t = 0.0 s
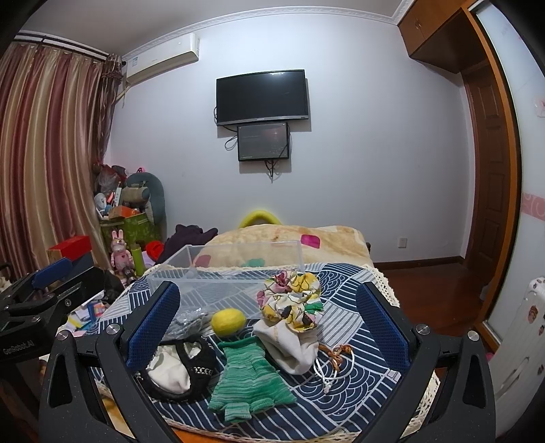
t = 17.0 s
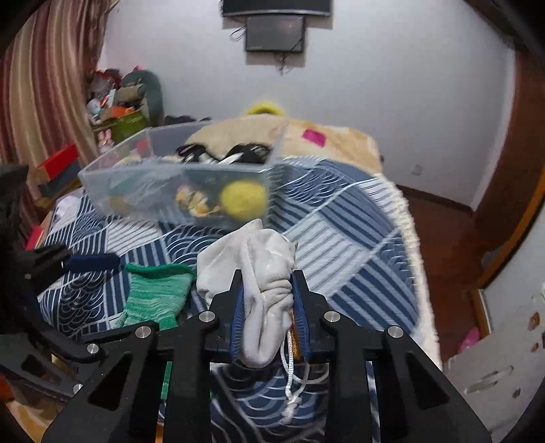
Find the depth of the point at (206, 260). It's roughly 5.0 inches from the lens.
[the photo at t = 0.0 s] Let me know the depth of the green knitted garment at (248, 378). About 6.6 inches from the camera.
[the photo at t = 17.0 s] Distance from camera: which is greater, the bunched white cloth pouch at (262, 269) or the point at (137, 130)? That would be the point at (137, 130).
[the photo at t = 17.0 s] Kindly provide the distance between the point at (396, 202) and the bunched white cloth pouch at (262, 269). The distance is about 9.0 inches.
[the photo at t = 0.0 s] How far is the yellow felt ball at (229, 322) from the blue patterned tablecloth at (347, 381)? Just about 6.5 inches.
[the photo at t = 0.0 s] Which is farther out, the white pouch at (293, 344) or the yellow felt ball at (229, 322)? It would be the yellow felt ball.
